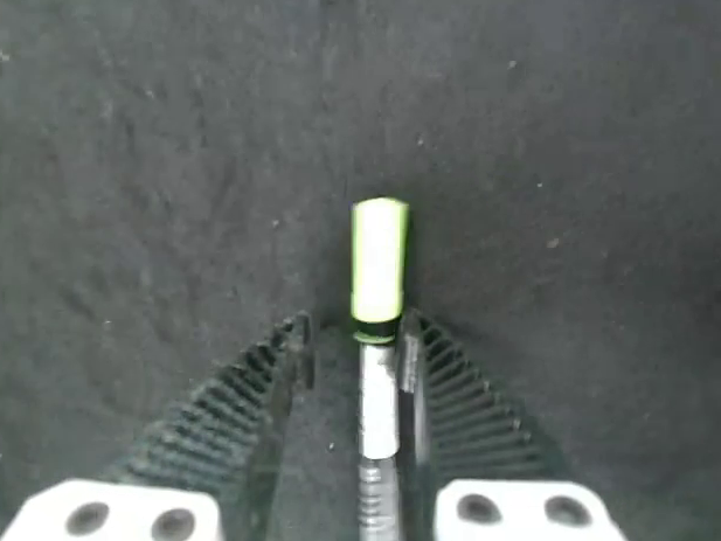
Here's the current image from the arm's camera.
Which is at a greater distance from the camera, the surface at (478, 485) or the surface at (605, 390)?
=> It would be the surface at (605, 390).
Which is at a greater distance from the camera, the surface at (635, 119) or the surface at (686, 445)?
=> It would be the surface at (686, 445).
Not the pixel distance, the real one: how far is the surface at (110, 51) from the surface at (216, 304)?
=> That's roughly 6.0 cm.
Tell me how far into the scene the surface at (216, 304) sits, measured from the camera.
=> Roughly 12.8 cm from the viewpoint.
